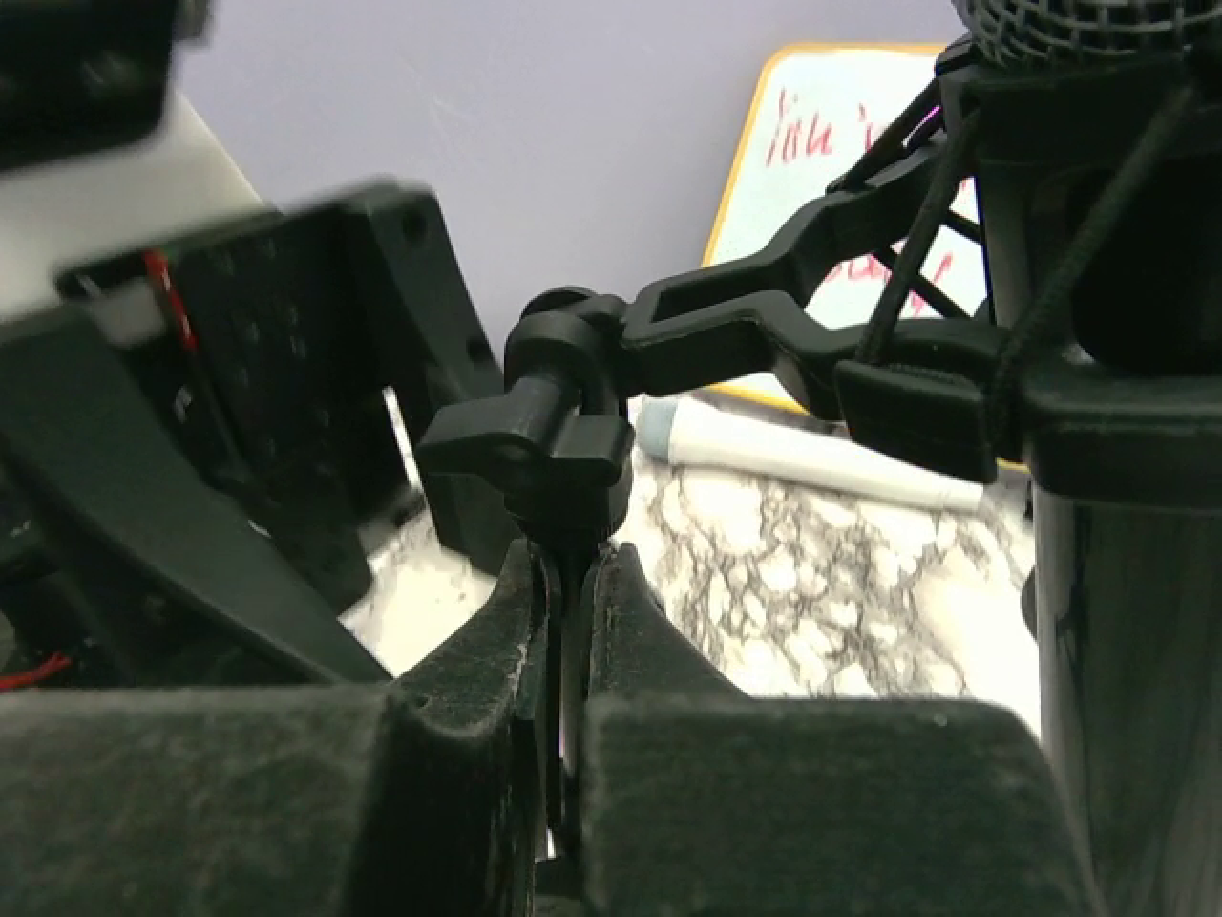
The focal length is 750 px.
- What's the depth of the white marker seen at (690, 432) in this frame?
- 514 mm
